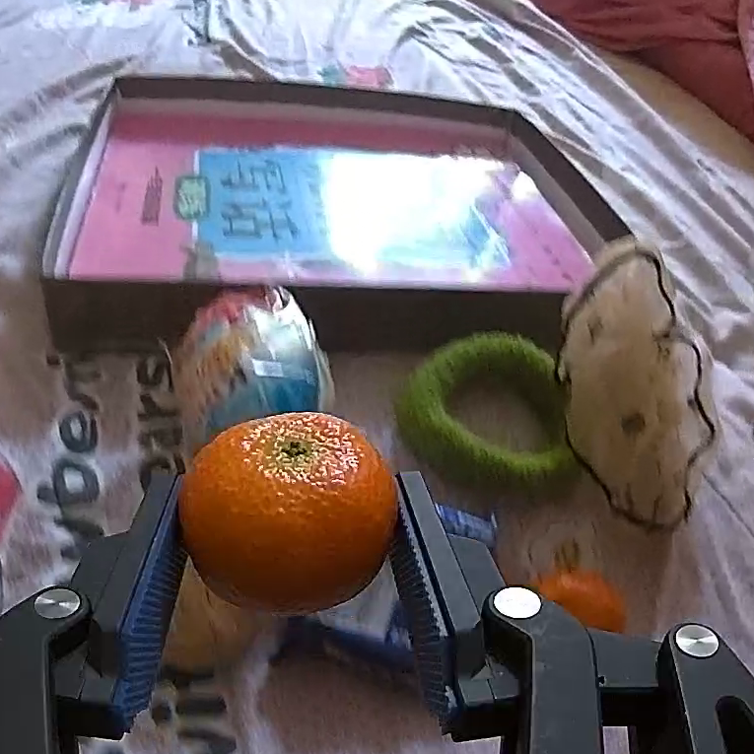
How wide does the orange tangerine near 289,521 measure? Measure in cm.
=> 3.8 cm
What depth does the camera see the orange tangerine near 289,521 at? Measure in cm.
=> 9.4 cm
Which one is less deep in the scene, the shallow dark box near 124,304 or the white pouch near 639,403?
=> the white pouch
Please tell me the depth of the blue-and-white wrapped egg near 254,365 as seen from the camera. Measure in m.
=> 0.176 m
